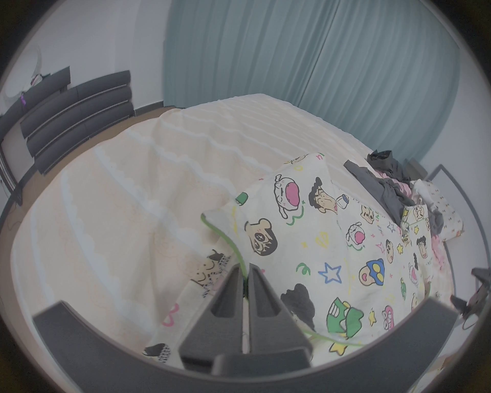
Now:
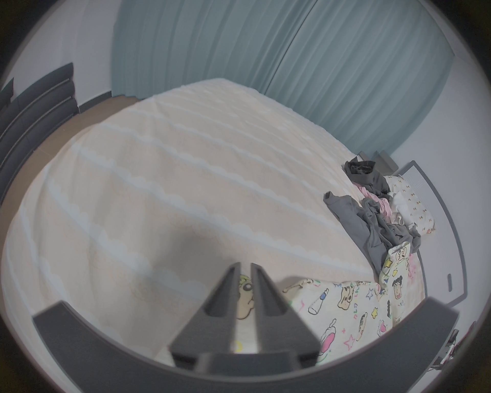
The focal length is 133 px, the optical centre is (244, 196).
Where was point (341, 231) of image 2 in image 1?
[358, 183]
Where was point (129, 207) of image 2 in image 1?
[228, 136]
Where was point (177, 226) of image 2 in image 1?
[255, 146]
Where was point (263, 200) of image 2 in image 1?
[300, 150]
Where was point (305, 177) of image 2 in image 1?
[329, 151]
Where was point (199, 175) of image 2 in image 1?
[263, 134]
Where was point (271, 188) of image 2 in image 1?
[304, 148]
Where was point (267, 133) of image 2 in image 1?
[301, 127]
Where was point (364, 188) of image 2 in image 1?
[384, 174]
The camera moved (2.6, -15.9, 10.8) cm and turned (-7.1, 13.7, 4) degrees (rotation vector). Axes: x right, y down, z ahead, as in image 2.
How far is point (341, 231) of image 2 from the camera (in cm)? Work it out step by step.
Same point in image 1: (358, 183)
Lens distortion: too large to triangulate
Estimated depth ≈ 22.5 cm
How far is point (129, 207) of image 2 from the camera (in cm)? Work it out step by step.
Same point in image 1: (228, 136)
Lens distortion: too large to triangulate
Estimated depth ≈ 11.6 cm
